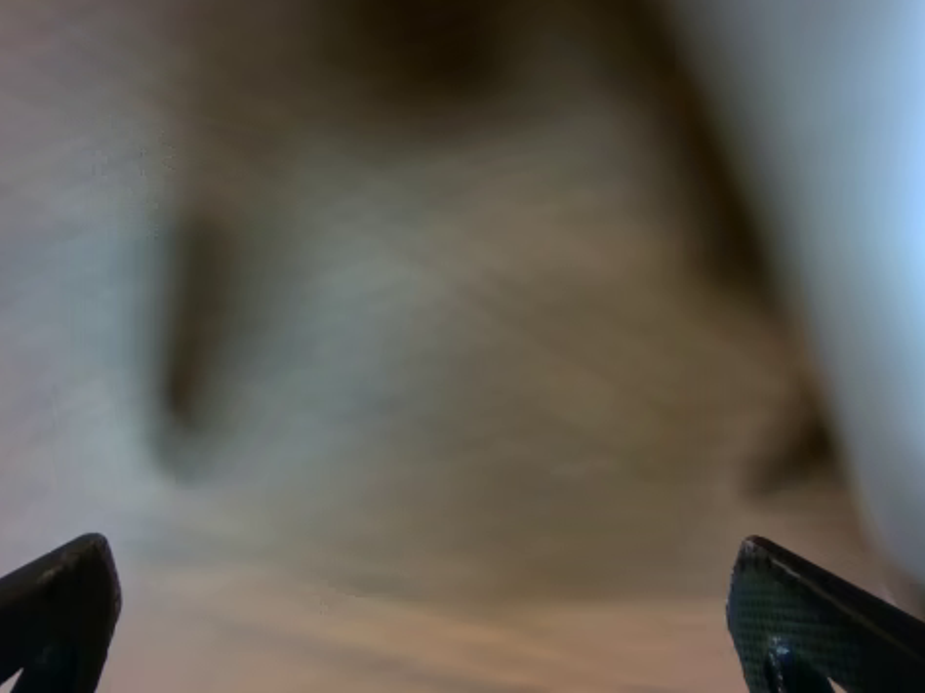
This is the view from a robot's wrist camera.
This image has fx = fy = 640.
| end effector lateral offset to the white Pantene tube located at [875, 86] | right by 1.9 in |
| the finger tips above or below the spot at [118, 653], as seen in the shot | above |
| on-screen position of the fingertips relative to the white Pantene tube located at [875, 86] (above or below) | below |
